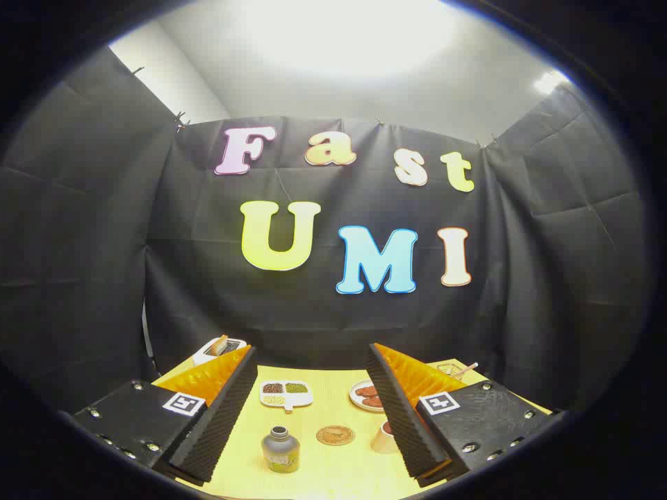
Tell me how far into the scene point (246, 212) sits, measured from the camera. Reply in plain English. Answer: Point (246, 212) appears at a camera distance of 85.9 centimeters.
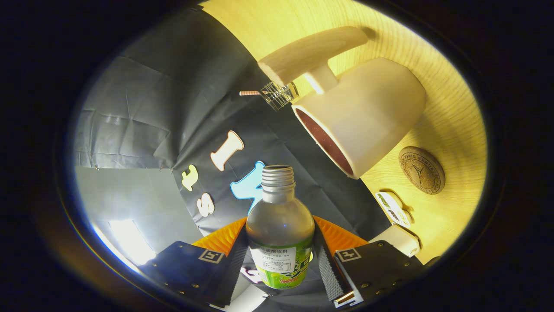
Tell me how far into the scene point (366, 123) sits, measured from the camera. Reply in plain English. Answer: Point (366, 123) appears at a camera distance of 6.3 centimeters.
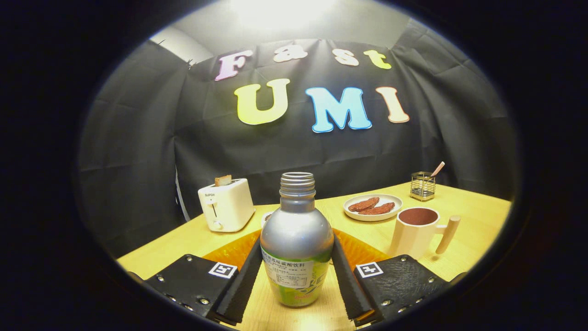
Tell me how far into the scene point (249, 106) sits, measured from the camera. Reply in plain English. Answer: Point (249, 106) appears at a camera distance of 69.5 centimeters.
